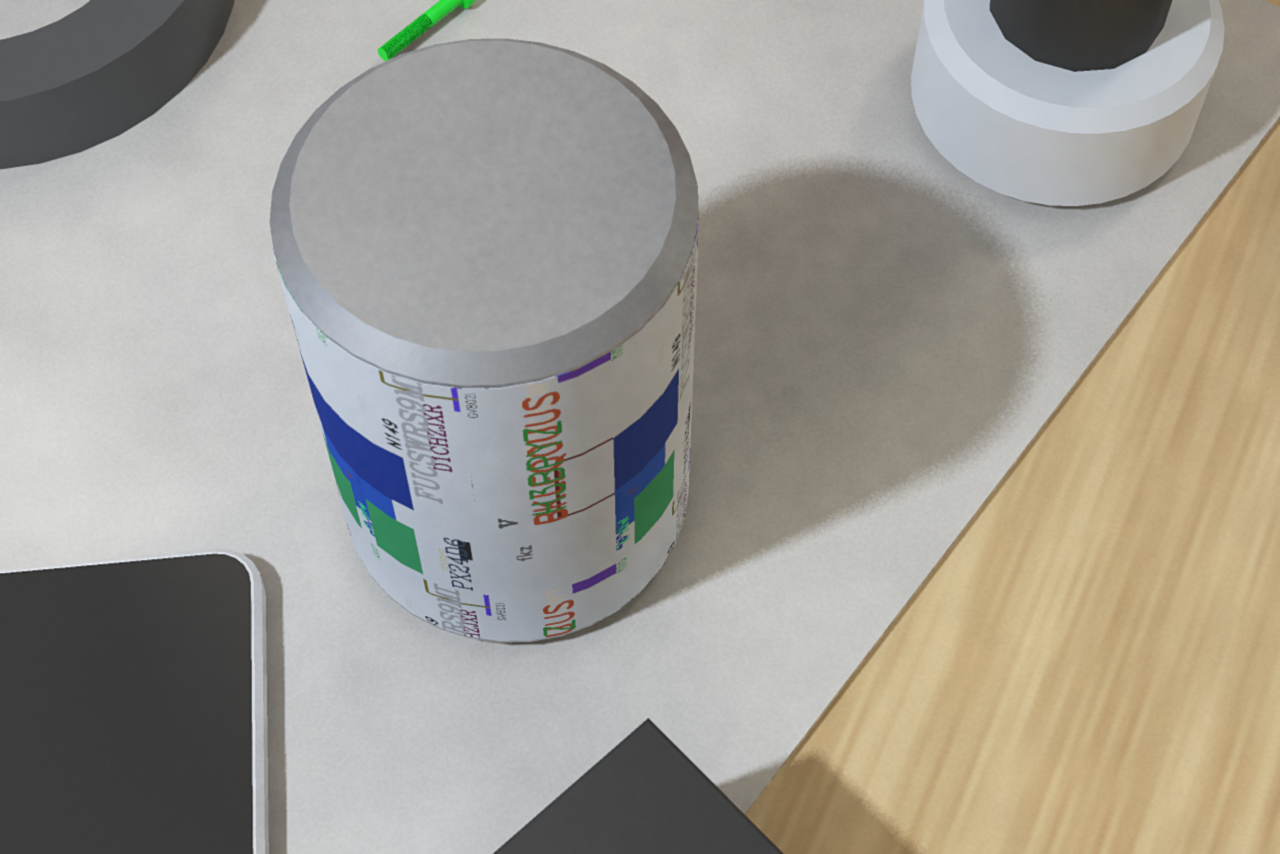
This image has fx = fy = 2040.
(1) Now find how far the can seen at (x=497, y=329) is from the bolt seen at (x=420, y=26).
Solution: 7.5 inches
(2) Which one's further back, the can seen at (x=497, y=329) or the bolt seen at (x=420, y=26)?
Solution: The bolt
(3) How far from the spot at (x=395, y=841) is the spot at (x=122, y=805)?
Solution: 2.1 inches
